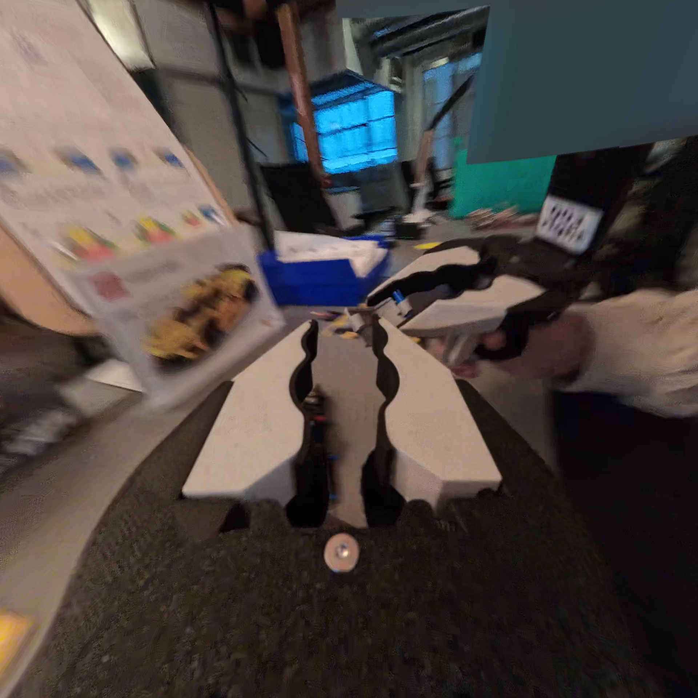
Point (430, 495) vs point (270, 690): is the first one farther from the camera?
Yes.

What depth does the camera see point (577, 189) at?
About 19.1 cm.

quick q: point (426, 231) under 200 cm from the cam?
Yes.

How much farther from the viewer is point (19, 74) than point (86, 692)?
About 32.1 cm.

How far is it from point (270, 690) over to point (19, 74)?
About 63.1 cm.

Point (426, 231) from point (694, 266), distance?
About 93.5 cm.

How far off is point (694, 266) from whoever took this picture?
About 103.0 cm.

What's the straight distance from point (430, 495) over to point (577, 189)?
About 22.7 cm.

